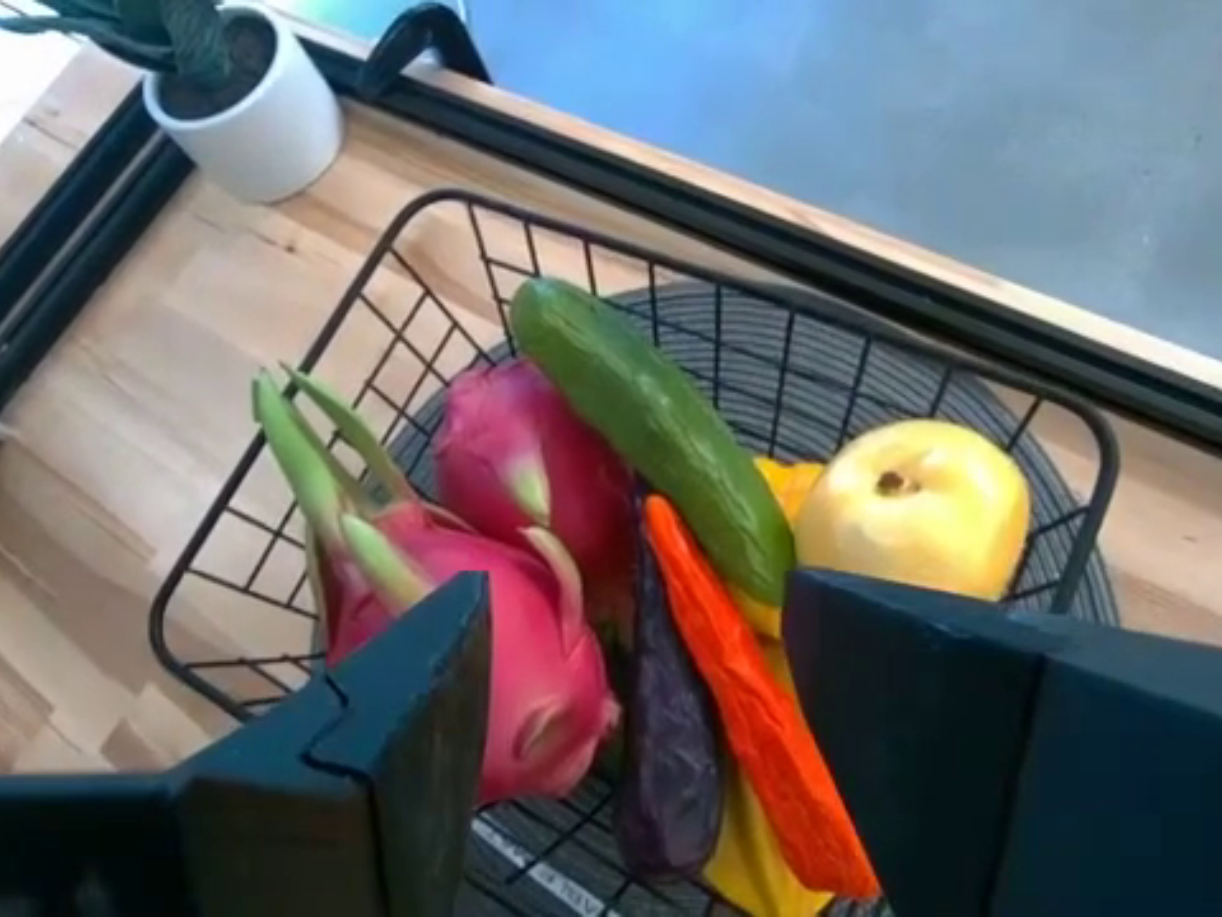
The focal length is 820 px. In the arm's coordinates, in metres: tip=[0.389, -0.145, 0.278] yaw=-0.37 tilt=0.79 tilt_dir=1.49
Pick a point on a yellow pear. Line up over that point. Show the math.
Yellow pear: pixel (907, 505)
Spot straight below the gripper: (752, 722)
Offset right in the image ~ 0.056 m
Offset up in the image ~ 0.063 m
Image right, in the arm's axes = (cos(yaw), sin(yaw)) = (cos(-0.37), sin(-0.37)) = (0.932, -0.362)
Image up, in the arm's axes = (-sin(yaw), cos(yaw)) = (0.362, 0.932)
Move = offset right * image right + offset up * image up = 0.056 * (0.932, -0.362) + 0.063 * (0.362, 0.932) = (0.075, 0.038) m
Target = tip + move = (0.389, -0.145) + (0.075, 0.038) = (0.464, -0.107) m
Length of the move = sqrt(0.075**2 + 0.038**2) = 0.084 m
Lined up before moving (within 0.02 m)? 0.084 >= 0.02, so no
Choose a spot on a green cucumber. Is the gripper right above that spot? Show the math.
Green cucumber: pixel (658, 434)
Spot straight below the gripper: (752, 722)
Offset right in the image ~ -0.025 m
Offset up in the image ~ 0.104 m
Image right, in the arm's axes = (cos(yaw), sin(yaw)) = (cos(-0.37), sin(-0.37)) = (0.932, -0.362)
Image up, in the arm's axes = (-sin(yaw), cos(yaw)) = (0.362, 0.932)
Move = offset right * image right + offset up * image up = -0.025 * (0.932, -0.362) + 0.104 * (0.362, 0.932) = (0.014, 0.106) m
Target = tip + move = (0.389, -0.145) + (0.014, 0.106) = (0.403, -0.039) m
Length of the move = sqrt(0.014**2 + 0.106**2) = 0.107 m
Lined up (within 0.02 m)? 0.107 >= 0.02, so no
